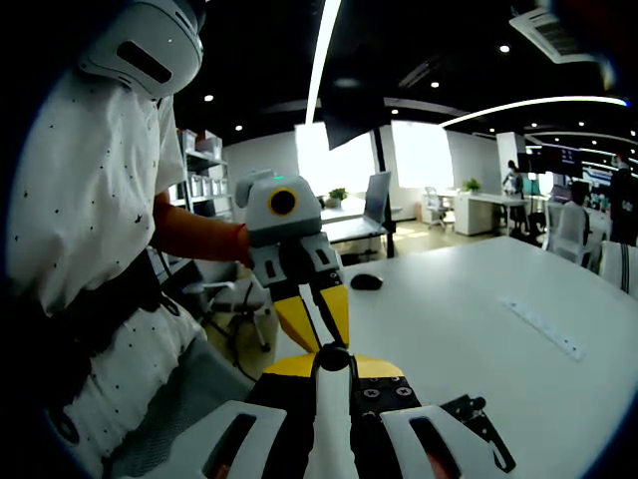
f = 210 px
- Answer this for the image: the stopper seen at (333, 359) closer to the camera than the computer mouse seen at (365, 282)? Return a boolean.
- true
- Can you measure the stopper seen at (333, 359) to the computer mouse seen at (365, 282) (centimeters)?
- ~52.9 centimeters
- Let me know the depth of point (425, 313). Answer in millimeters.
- ~463 millimeters
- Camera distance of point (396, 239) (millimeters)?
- ~3533 millimeters
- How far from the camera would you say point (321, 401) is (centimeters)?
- ~28.3 centimeters
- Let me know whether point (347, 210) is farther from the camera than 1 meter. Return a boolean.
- true
